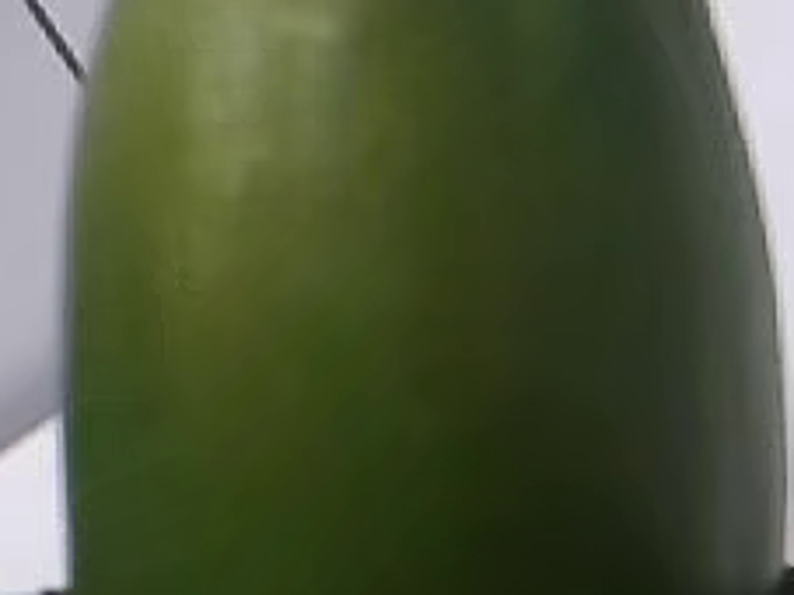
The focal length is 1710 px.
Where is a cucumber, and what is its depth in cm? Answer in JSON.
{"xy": [431, 400], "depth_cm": 8.9}
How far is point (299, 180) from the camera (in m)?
0.088
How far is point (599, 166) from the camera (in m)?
0.091
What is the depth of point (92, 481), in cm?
9.8
